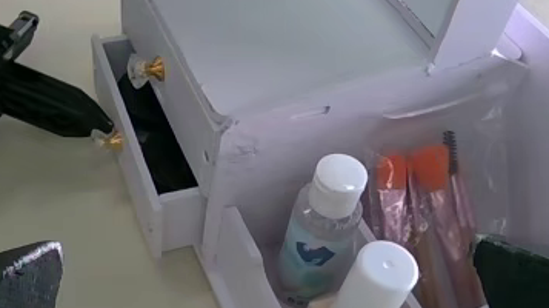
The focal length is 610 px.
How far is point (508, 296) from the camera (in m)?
0.092
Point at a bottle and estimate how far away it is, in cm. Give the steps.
Position in the image: (319, 248)
Edges: (289, 222), (354, 240)
Apparent size = √((354 − 289)² + (240 − 222)²) = 67 px
Real size ≈ 3.4 cm
Depth = focal length × real size / apparent size = 610 × 3.4 / 67 = 31.0 cm
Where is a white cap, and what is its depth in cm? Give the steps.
Position in the image: (339, 179)
Edges: (327, 217), (348, 156)
Apparent size = √((348 − 327)² + (217 − 156)²) = 65 px
Real size ≈ 3.1 cm
Depth = focal length × real size / apparent size = 610 × 3.1 / 65 = 29.1 cm
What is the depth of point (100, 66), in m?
0.406
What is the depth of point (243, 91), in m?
0.292
